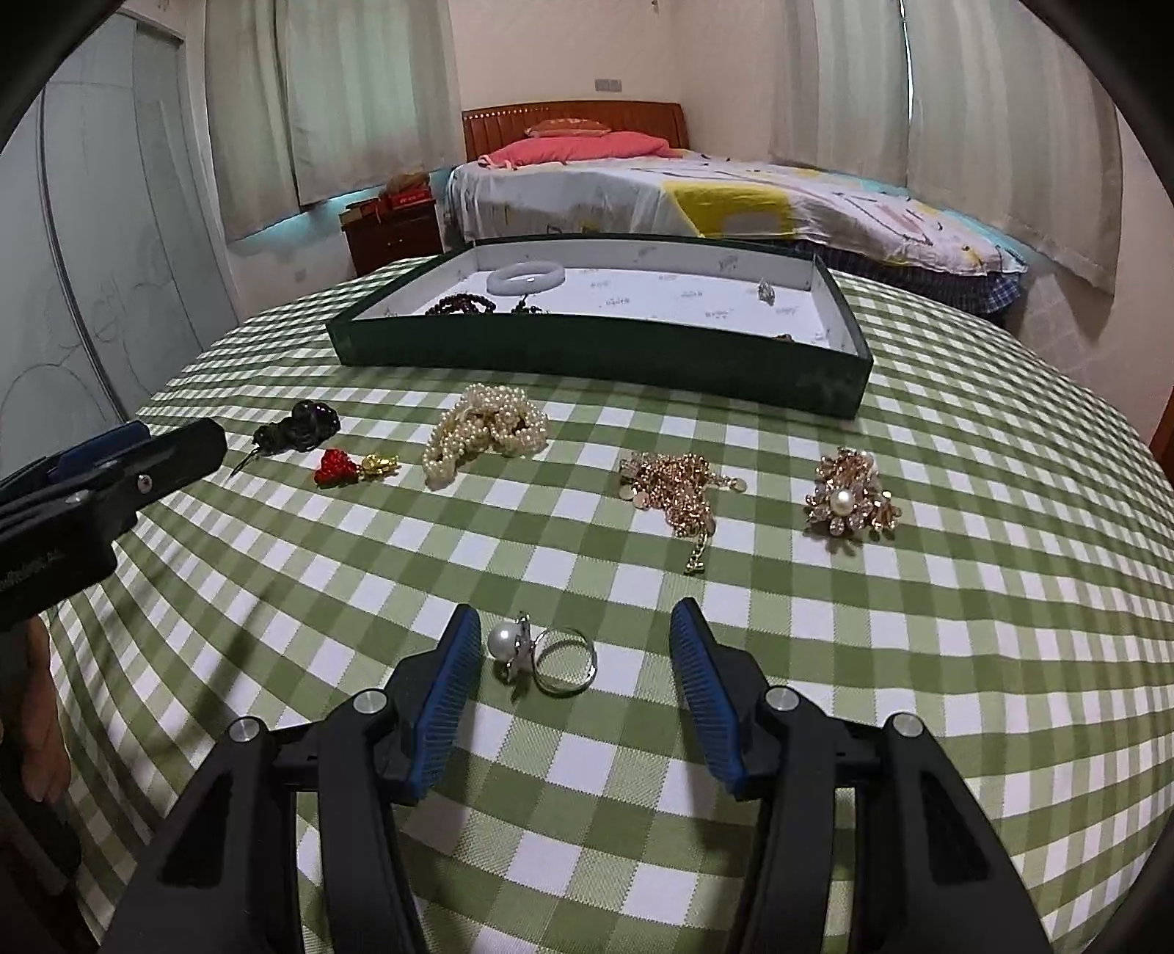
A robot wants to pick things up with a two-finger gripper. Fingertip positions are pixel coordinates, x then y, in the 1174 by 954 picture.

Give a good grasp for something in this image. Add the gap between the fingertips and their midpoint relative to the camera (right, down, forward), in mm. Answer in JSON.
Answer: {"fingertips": [[431, 420], [575, 439]], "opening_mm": 73, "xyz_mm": [-33, -34, 196]}

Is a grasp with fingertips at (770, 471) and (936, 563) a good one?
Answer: Yes

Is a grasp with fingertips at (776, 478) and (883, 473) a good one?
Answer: Yes

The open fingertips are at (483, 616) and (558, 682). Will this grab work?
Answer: Yes

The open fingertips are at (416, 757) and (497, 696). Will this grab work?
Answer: No

